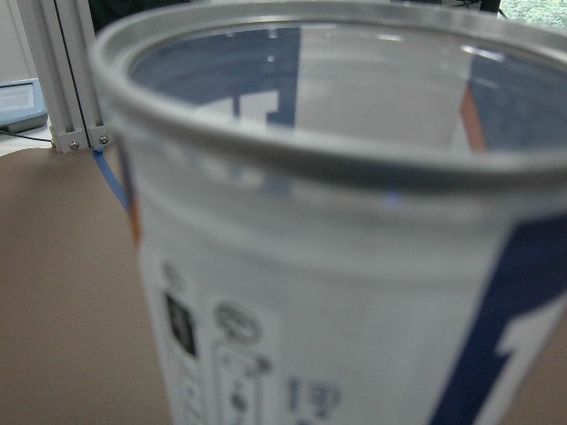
As far as I can tell, the point at 482,311 is 172 mm from the camera.
The distance from the camera to the point at 445,175 is 136 mm.
Relative to the camera, the point at 549,48 is deeper than the point at 297,279 by 84 mm.
The depth at the point at 267,9 is 210 mm.
